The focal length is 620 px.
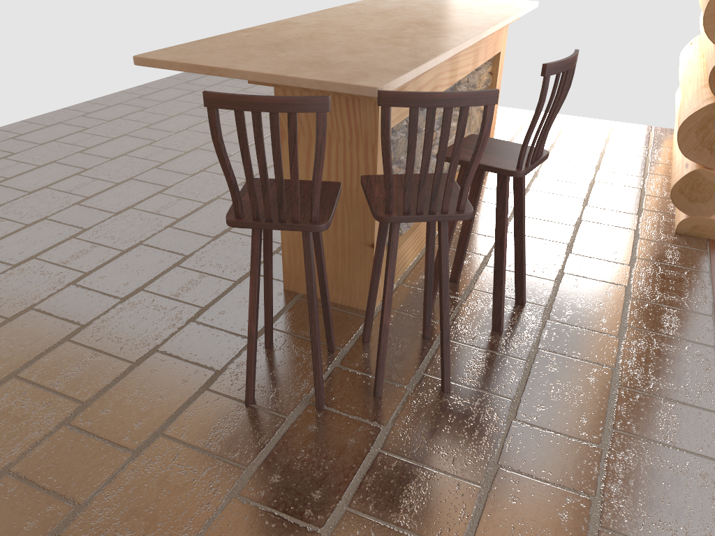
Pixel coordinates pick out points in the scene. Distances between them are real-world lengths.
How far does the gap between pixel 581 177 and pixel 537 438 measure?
3108 millimetres

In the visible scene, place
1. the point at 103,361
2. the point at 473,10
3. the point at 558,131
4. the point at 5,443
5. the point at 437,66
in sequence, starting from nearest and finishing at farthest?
the point at 5,443, the point at 103,361, the point at 437,66, the point at 473,10, the point at 558,131

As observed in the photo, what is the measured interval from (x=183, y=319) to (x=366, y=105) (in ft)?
4.65

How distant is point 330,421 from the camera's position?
8.36ft

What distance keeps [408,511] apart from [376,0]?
3.85m

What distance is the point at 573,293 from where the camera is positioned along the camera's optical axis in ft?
11.4

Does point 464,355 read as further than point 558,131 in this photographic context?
No

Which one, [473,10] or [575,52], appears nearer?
[575,52]

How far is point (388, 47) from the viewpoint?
3014 millimetres

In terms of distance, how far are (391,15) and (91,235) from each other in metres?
2.39

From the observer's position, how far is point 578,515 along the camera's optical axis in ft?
7.12

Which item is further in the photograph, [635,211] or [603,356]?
[635,211]

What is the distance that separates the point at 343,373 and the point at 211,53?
1.57m

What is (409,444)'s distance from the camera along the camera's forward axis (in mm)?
2447

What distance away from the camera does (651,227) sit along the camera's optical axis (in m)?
4.23

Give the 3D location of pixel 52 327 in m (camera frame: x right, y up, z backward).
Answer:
(-1.52, -0.30, -3.09)

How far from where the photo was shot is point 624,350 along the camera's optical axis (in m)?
3.01

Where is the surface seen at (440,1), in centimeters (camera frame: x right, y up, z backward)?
(63, 205, -475)

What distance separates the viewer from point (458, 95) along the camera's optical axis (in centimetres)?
201

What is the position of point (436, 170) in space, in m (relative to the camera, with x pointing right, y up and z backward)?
(0.28, 0.34, -2.18)

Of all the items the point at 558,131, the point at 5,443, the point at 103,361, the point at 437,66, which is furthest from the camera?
the point at 558,131

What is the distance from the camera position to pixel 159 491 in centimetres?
223

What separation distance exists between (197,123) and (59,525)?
466 centimetres
